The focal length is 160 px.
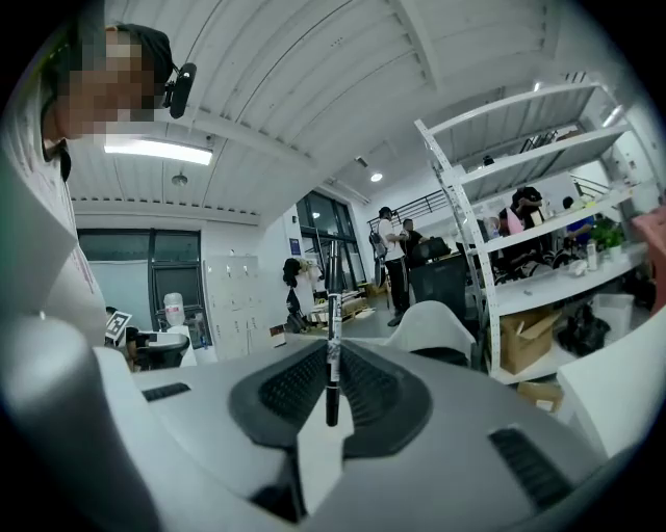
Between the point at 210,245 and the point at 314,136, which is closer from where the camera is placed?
the point at 314,136

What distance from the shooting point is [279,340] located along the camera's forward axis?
9.092 ft

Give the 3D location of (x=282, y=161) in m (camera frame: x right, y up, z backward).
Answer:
(-0.703, 1.424, -1.917)

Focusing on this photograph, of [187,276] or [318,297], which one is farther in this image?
[318,297]

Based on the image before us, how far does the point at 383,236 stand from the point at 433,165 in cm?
108.9

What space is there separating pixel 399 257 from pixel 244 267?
7.776 ft

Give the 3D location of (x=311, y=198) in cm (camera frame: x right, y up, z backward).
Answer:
(-75.3, 229.2, -533.2)

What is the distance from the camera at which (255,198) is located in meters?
2.561

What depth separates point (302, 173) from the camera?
2169 mm

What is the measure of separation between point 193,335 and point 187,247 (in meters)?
1.552

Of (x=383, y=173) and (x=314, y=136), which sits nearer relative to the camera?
(x=314, y=136)

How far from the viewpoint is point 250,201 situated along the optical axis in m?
2.557

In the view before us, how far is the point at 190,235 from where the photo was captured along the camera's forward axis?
232.5cm

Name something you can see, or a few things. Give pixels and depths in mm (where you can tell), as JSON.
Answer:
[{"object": "pen", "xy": [333, 344]}, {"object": "pale shell", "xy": [433, 324], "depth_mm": 724}]

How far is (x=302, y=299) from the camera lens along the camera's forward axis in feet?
11.161

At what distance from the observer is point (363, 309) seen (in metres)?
3.162

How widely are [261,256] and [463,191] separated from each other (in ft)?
10.640

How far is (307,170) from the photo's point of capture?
198.0 centimetres
